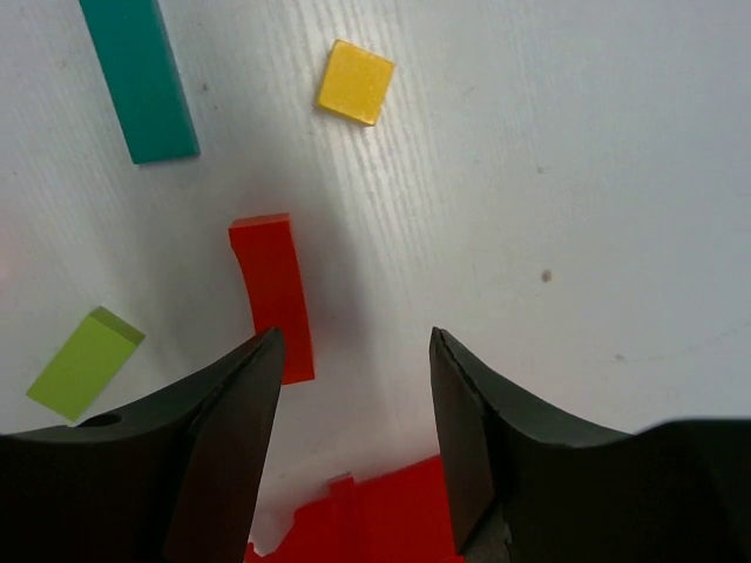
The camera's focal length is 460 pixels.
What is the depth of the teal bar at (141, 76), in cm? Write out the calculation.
Actual size ≈ 2.6 cm
Endpoints: (109, 87), (175, 65)
Size in the image = √((175 - 109)² + (87 - 65)²) = 70 px
Distance = focal length × actual size / size in the image = 460 × 2.6 / 70 = 17.1 cm
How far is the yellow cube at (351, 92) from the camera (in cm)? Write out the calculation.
Actual size ≈ 2.5 cm
Endpoints: (344, 115), (366, 51)
Size in the image = √((366 - 344)² + (115 - 51)²) = 68 px
Distance = focal length × actual size / size in the image = 460 × 2.5 / 68 = 16.9 cm
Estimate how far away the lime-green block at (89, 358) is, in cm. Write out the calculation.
Actual size ≈ 5.2 cm
Endpoints: (51, 408), (121, 319)
Size in the image = √((121 - 51)² + (408 - 319)²) = 113 px
Distance = focal length × actual size / size in the image = 460 × 5.2 / 113 = 21.2 cm
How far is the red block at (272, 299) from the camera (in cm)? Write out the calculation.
Actual size ≈ 2.4 cm
Endpoints: (250, 304), (303, 294)
Size in the image = √((303 - 250)² + (304 - 294)²) = 54 px
Distance = focal length × actual size / size in the image = 460 × 2.4 / 54 = 20.4 cm
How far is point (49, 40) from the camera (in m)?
0.18
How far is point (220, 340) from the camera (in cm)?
22.6
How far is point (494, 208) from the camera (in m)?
0.23
